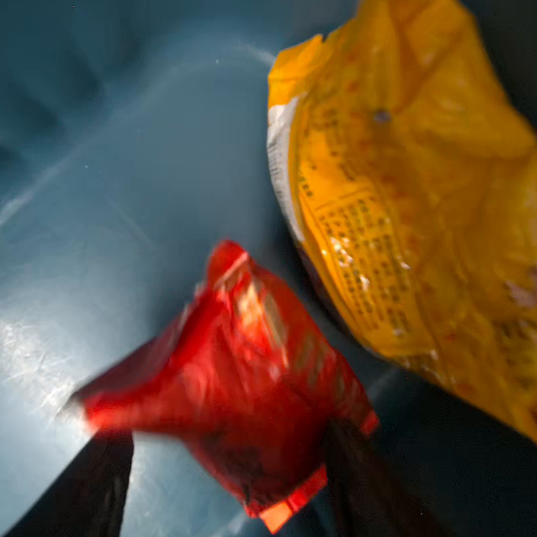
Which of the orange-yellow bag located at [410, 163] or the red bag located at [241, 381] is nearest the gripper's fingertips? The red bag.
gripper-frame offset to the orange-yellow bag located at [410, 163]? Right by 3.6 cm; up by 7.1 cm; forward by 0.6 cm.
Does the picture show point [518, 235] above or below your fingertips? Above.
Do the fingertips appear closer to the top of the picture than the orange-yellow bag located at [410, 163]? No.
